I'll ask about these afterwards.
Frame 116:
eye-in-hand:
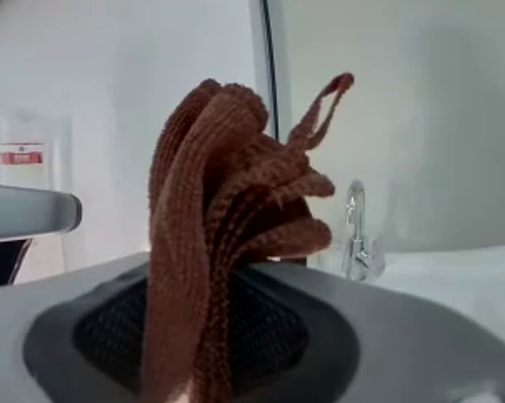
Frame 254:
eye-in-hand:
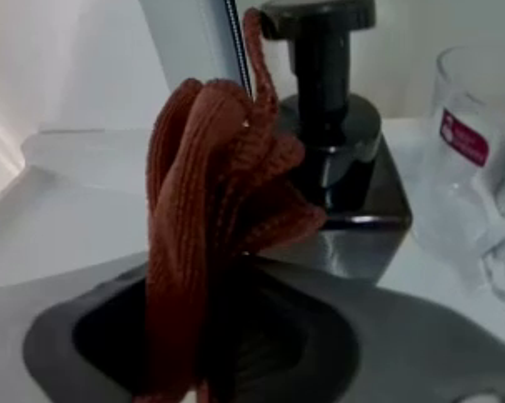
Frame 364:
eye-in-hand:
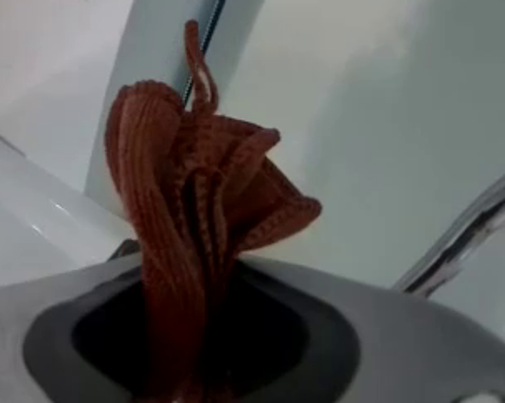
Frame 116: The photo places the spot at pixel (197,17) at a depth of 70cm.
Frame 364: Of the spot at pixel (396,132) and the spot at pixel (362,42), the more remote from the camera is the spot at pixel (396,132).
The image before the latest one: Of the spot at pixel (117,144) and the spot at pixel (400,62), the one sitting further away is the spot at pixel (400,62).
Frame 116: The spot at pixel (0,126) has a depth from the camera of 76cm.
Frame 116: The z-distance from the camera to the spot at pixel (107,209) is 97cm.
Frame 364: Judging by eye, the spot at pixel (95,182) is 24cm from the camera.
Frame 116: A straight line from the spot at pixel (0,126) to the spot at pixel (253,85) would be 117cm long.
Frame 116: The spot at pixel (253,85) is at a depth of 71cm.
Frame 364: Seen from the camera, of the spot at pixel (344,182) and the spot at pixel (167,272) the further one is the spot at pixel (344,182).
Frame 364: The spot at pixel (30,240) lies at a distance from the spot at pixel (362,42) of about 46cm.
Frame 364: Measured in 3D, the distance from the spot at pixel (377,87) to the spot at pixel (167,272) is 34cm.
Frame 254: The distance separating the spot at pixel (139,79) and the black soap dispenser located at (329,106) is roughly 16cm.
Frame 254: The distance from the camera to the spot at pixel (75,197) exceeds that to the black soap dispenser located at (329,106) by 14cm.
